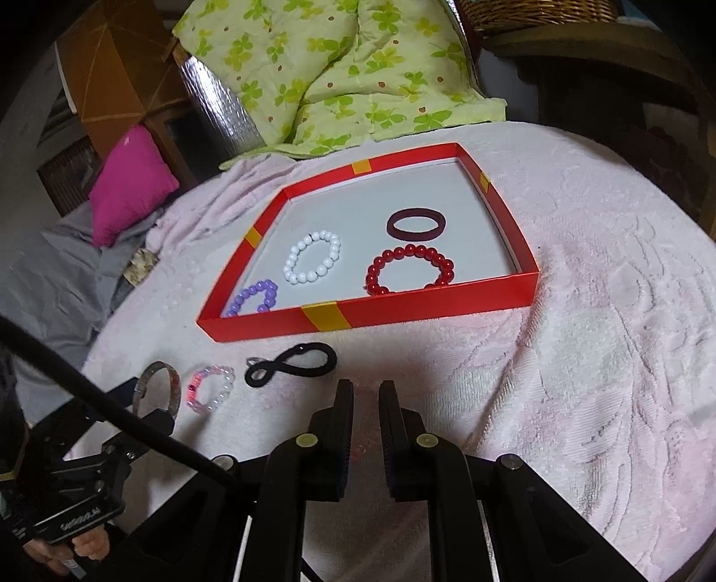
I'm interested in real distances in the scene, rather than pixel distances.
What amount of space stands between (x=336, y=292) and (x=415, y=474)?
165 millimetres

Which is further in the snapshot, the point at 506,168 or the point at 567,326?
the point at 506,168

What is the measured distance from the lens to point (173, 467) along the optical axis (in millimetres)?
162

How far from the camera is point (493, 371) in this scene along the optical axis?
13.9 cm

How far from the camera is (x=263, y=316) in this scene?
19.0 cm

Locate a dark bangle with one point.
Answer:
(415,224)

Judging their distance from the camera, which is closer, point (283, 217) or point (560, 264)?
point (560, 264)

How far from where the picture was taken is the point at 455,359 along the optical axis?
0.499ft

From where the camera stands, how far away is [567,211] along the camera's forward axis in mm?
203

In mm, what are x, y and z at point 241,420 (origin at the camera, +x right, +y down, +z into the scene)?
(-86, 75, 173)

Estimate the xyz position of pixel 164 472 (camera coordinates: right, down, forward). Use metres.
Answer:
(-0.170, 0.134, 0.161)

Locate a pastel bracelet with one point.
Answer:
[210, 390]

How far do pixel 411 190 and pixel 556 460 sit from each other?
0.291 meters

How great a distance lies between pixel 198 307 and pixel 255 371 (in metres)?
0.177

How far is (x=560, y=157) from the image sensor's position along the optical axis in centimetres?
27.7

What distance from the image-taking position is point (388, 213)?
268 mm

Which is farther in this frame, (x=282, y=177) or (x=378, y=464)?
(x=282, y=177)

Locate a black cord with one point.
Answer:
(291, 365)

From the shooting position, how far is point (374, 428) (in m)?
0.142

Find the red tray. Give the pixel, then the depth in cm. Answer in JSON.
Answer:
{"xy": [402, 309], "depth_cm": 17.0}

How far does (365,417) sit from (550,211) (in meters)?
0.251
